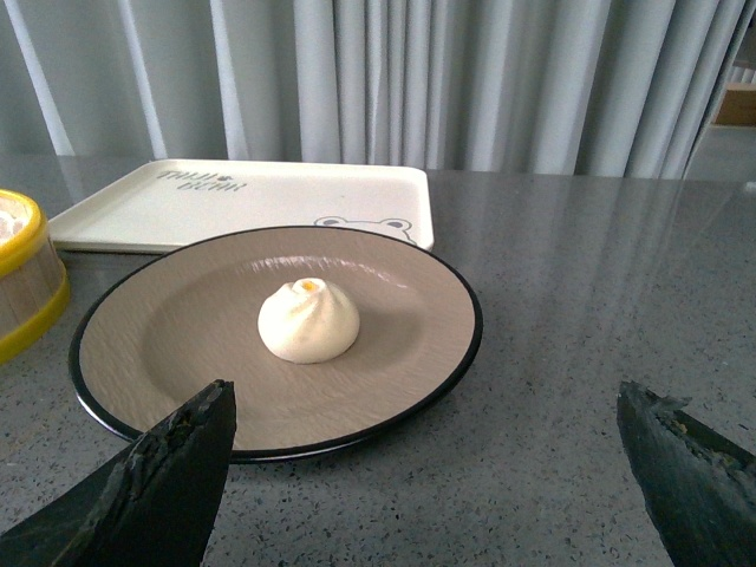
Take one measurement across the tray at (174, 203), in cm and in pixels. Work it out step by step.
Actual span: about 38.6 cm
Opposite edges: (72, 206), (429, 203)
Apparent span = sqrt((429 - 72)^2 + (206 - 203)^2) = 357 px
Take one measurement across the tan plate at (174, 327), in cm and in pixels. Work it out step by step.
Actual span: about 20.7 cm
Opposite edges: (71, 359), (481, 328)
Apparent span = sqrt((481 - 71)^2 + (359 - 328)^2) = 411 px
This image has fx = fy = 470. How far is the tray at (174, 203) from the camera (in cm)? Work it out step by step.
Depth = focal length * actual span / apparent span = 470 * 38.6 / 357 = 50.8 cm
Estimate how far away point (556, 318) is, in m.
0.355
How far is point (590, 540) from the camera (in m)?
0.203
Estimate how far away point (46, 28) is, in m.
0.631
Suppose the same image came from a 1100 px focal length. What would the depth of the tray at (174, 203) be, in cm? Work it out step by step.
Depth = focal length * actual span / apparent span = 1100 * 38.6 / 357 = 118.9 cm
